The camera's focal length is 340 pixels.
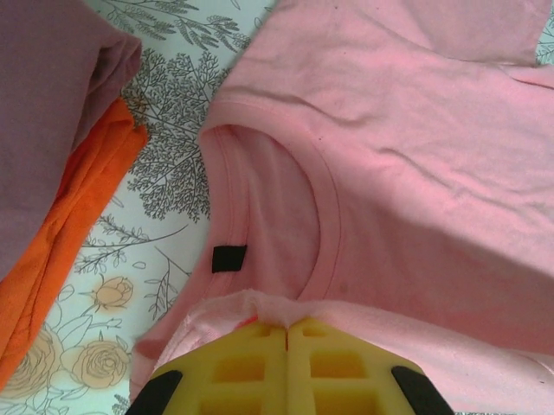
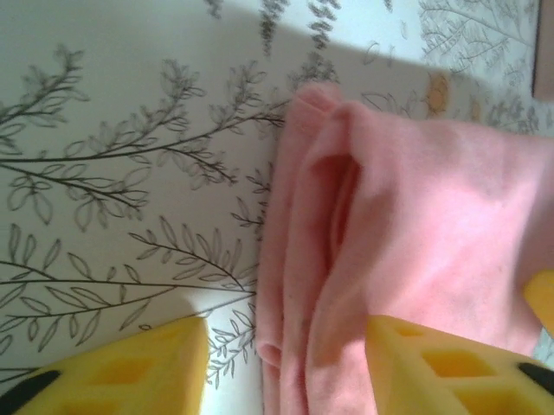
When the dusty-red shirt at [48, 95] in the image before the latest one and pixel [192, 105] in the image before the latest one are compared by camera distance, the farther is pixel [192, 105] in the image before the latest one.
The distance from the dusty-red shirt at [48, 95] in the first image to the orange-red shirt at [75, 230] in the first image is 7.8 cm.
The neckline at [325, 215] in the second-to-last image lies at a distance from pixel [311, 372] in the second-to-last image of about 16.4 cm.
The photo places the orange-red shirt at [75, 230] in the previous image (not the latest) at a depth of 17.6 cm.
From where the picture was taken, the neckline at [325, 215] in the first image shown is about 22.8 cm away.
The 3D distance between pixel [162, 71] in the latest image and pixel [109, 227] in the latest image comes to 3.9 cm.
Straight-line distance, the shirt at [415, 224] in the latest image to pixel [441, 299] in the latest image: 3.7 cm.
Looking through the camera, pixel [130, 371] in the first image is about 19.0 cm away.
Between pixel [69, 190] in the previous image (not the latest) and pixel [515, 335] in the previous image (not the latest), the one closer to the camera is pixel [69, 190] in the previous image (not the latest).
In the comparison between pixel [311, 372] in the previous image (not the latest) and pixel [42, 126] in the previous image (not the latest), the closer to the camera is pixel [311, 372] in the previous image (not the latest).
